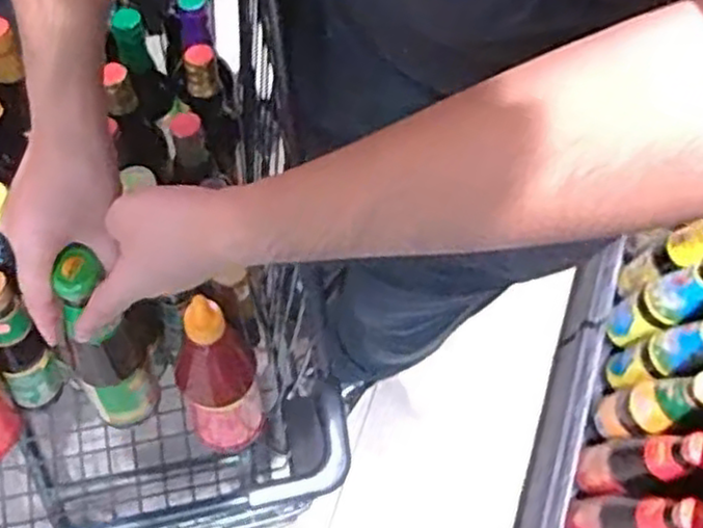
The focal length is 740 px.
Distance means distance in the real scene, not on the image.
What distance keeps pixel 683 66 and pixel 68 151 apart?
305 millimetres

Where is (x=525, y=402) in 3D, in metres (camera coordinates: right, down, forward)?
(0.273, 0.221, 1.282)

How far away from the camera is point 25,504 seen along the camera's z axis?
0.68 m

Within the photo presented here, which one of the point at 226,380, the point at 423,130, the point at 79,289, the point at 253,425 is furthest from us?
the point at 253,425

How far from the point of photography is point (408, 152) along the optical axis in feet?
1.06

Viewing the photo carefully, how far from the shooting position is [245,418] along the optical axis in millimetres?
733

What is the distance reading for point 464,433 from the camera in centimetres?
127.4

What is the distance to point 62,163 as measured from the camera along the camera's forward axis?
403 mm

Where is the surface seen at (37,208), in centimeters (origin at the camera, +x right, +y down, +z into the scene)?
(-18.6, -3.3, 41.5)

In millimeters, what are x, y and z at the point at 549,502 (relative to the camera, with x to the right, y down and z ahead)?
(261, 321, 1094)

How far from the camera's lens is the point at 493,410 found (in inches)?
50.52

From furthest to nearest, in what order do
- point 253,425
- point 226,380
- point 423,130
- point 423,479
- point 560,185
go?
point 423,479 > point 253,425 > point 226,380 > point 423,130 > point 560,185

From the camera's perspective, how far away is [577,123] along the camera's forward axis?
0.883ft

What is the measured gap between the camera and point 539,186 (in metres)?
0.28

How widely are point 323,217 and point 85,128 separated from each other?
0.532 ft

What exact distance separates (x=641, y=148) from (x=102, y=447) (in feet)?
2.03

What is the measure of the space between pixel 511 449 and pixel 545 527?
0.19 m

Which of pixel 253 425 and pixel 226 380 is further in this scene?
pixel 253 425

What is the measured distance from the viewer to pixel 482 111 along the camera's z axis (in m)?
0.30

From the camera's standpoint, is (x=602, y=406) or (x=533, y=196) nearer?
(x=533, y=196)

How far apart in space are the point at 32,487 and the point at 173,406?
0.15 meters

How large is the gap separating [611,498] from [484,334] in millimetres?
382

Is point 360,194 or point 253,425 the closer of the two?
point 360,194
